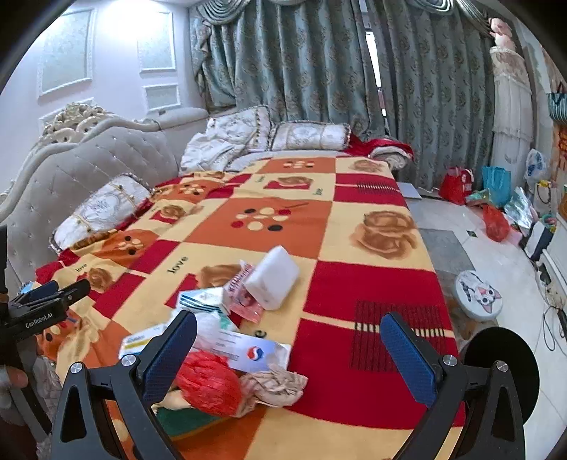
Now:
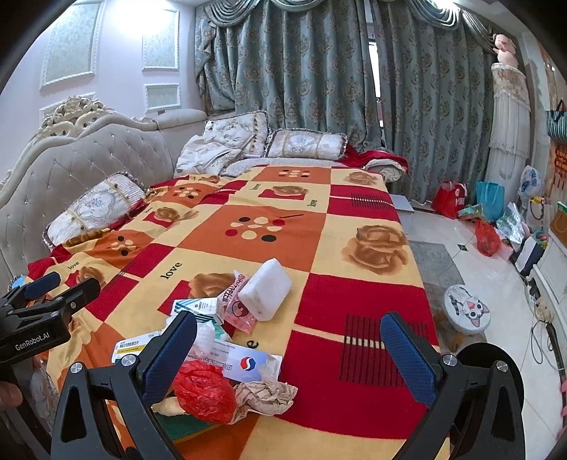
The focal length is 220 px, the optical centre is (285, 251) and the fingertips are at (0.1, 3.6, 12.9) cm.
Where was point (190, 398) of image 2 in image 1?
[193, 389]
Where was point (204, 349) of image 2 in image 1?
[209, 340]
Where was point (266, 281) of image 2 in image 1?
[273, 269]
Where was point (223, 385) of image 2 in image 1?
[228, 375]
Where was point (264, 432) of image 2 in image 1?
[273, 425]
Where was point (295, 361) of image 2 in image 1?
[304, 350]
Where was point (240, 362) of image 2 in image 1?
[247, 352]
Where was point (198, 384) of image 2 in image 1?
[202, 375]
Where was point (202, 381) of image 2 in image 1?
[206, 372]
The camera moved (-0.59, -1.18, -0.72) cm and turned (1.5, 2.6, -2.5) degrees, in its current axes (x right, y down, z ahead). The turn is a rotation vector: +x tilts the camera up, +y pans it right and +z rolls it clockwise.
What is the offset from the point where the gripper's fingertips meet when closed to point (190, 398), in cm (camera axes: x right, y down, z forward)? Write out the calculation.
Same point in image 1: (193, 389)
Lens distortion: too large to triangulate
Estimated depth ≈ 14.7 cm
Right of the camera ≈ -8.3 cm
Down from the camera ≈ 12.8 cm
Offset = (right, down, depth) − fingertips = (-8.3, 12.8, 14.7) − (0.1, 3.6, 12.9) = (-8.4, 9.2, 1.8) cm
Would the fingertips close on that exact spot? no
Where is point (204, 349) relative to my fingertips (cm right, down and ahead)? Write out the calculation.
Same point in image 1: (209, 340)
Lens distortion: too large to triangulate
Estimated depth ≈ 22.3 cm
Right of the camera ≈ -9.3 cm
Down from the camera ≈ 11.3 cm
Offset = (right, down, depth) − fingertips = (-9.3, 11.3, 22.3) − (0.1, 3.6, 12.9) = (-9.4, 7.7, 9.4) cm
Would the fingertips close on that exact spot? no
